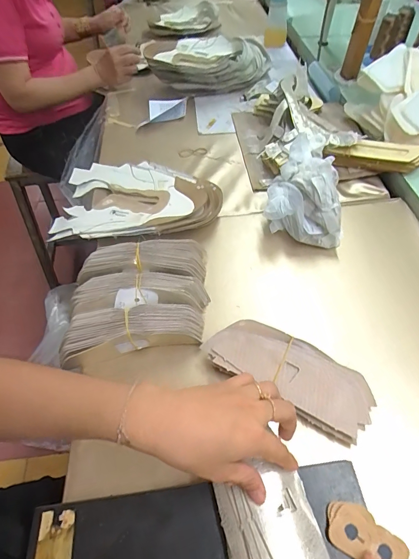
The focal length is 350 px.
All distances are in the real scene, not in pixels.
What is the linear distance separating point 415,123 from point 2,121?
967 mm

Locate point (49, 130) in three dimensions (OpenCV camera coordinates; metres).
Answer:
(-0.470, -0.439, 1.019)

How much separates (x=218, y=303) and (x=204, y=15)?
3.768 feet

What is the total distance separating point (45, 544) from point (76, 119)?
3.294ft

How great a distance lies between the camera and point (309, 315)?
0.477 m

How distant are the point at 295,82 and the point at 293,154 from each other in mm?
287

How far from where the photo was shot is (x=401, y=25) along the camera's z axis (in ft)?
2.851

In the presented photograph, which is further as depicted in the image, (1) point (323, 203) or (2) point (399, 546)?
(1) point (323, 203)

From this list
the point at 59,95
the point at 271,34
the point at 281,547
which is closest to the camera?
the point at 281,547

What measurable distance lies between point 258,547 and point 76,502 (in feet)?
0.569

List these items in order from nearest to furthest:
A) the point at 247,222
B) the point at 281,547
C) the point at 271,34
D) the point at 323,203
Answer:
1. the point at 281,547
2. the point at 323,203
3. the point at 247,222
4. the point at 271,34

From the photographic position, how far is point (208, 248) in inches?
21.43

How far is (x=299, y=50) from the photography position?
3.304ft

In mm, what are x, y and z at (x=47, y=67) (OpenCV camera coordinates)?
(-419, -550, 898)

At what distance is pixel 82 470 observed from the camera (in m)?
0.352

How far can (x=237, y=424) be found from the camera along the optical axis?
0.272m

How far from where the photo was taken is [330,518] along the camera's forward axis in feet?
1.013

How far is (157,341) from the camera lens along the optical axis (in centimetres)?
44.1

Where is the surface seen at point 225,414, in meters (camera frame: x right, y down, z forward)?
(0.013, 0.108, 0.275)

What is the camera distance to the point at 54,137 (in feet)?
3.485

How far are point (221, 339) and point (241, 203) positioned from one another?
11.13 inches

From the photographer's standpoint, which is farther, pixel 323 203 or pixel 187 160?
pixel 187 160

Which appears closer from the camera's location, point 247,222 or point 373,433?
point 373,433
